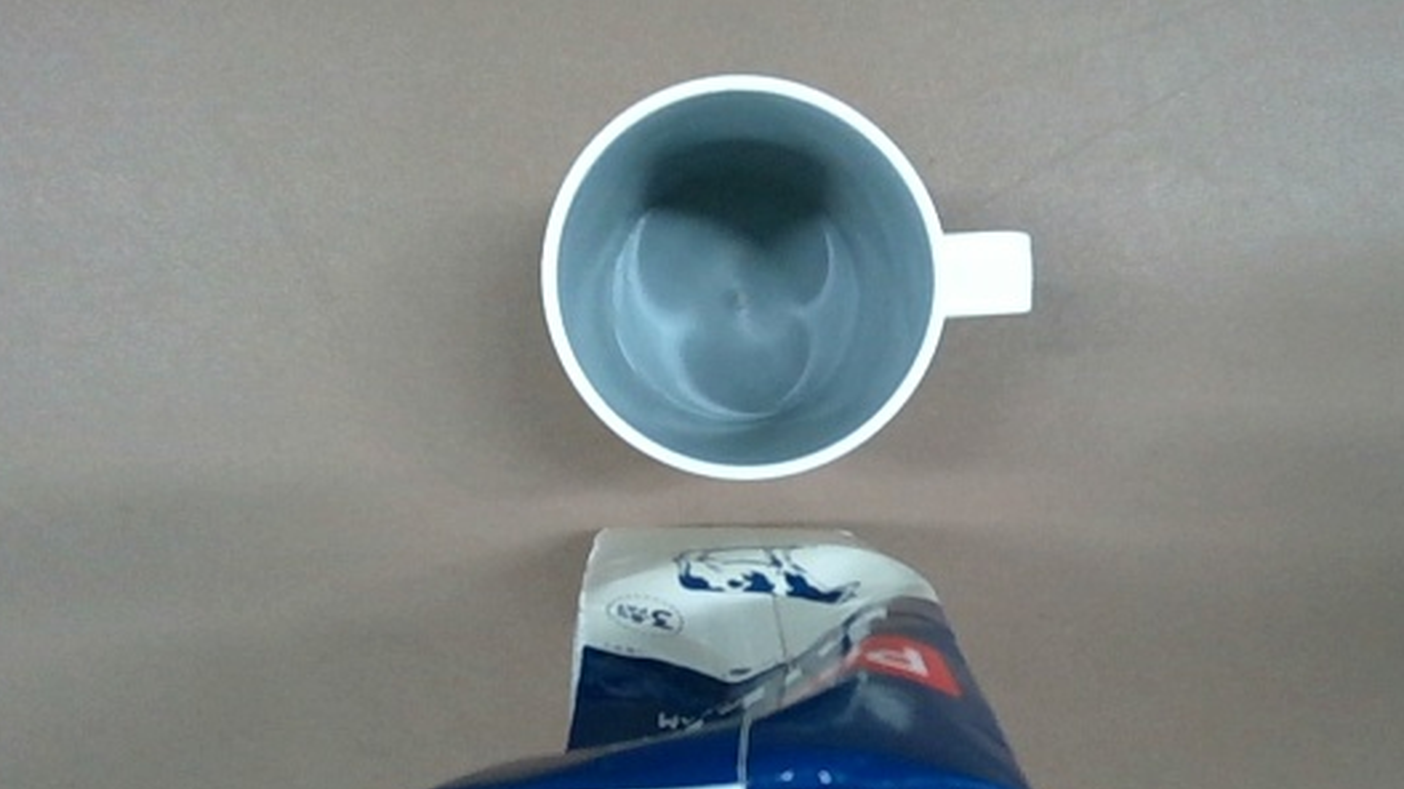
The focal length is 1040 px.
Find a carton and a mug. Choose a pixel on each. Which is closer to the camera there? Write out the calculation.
Carton: at (739, 771), depth ≈ 11.1 cm
Mug: at (744, 281), depth ≈ 29.6 cm
Depths: 11.1 < 29.6
Answer: carton
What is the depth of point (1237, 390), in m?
0.320
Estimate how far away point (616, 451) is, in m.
0.304
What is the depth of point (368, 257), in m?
0.287
